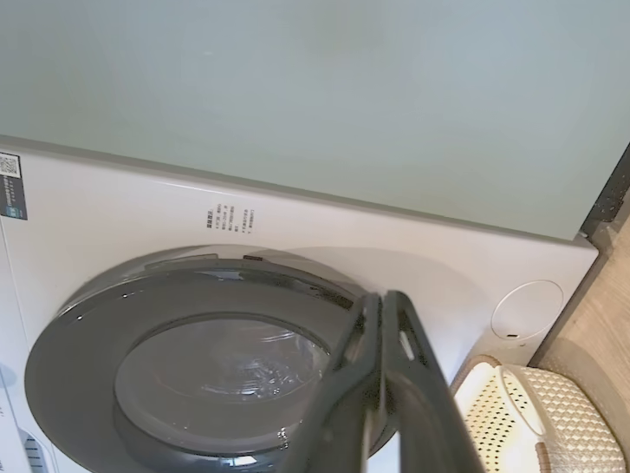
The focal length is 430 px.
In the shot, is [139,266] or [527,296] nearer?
[139,266]

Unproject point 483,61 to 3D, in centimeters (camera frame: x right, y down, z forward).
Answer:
(15.5, -16.4, 37.7)

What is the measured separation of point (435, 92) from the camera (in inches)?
15.33

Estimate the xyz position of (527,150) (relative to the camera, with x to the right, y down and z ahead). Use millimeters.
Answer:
(225, -92, 424)

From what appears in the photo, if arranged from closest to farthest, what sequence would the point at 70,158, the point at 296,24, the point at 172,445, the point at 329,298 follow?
the point at 296,24
the point at 70,158
the point at 329,298
the point at 172,445

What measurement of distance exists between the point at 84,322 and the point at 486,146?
1.479 ft

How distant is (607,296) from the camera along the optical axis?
50.9 centimetres

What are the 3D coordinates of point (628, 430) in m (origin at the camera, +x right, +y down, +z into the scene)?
(0.374, 0.234, 0.442)

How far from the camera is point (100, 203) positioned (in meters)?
0.426

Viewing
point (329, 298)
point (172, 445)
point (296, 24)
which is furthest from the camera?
point (172, 445)

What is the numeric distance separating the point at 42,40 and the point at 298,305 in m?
0.317

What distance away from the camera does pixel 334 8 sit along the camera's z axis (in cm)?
35.3

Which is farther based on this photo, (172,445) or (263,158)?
(172,445)

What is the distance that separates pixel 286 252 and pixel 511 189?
0.850ft

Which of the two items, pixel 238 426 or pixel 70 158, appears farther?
pixel 238 426

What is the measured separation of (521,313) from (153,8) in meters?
0.533

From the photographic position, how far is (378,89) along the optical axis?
387mm

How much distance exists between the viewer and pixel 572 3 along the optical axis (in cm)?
35.4

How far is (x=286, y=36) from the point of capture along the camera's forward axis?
0.362 m

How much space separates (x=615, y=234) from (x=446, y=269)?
249mm

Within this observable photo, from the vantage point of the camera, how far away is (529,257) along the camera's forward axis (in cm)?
49.6

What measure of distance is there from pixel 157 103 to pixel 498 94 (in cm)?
31.0

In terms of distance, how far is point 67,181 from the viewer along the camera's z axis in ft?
1.355
